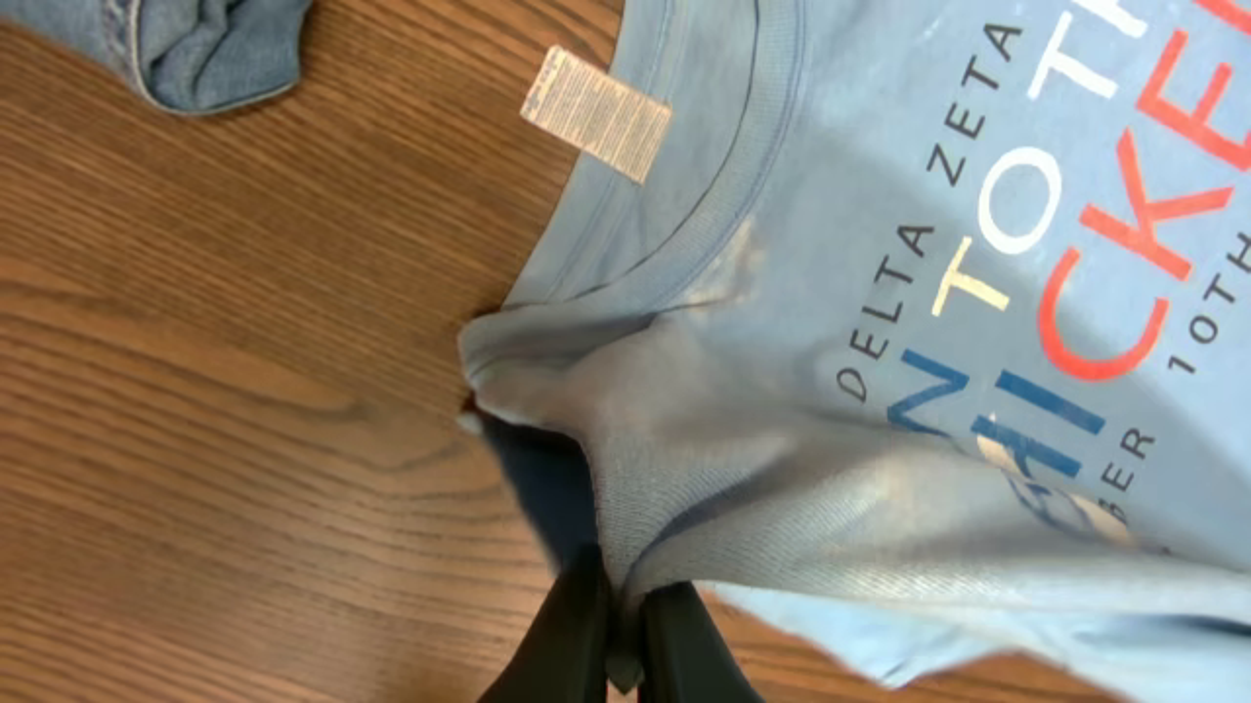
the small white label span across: 26mm.
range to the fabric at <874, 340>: 248mm.
